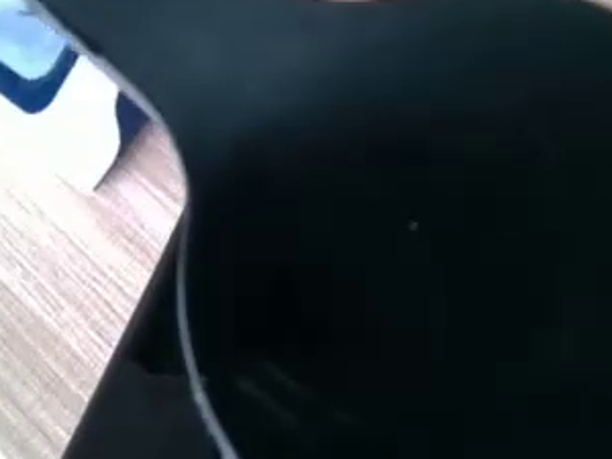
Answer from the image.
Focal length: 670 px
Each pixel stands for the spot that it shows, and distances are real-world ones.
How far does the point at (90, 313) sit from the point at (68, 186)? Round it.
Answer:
6 centimeters
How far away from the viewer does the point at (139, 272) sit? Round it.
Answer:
30 centimeters
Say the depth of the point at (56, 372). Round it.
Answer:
30 centimeters
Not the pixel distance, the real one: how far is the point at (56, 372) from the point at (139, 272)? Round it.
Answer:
6 centimeters
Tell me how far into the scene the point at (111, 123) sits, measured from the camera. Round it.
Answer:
28 centimeters
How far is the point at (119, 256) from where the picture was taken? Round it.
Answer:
30 centimeters
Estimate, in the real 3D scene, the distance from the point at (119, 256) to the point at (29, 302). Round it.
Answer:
5 centimeters
